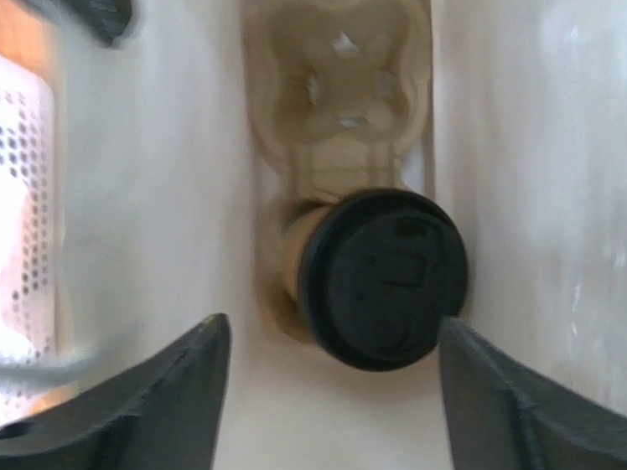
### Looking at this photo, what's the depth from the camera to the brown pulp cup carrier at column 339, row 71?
353 millimeters

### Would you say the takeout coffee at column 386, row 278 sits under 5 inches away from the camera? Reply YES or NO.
NO

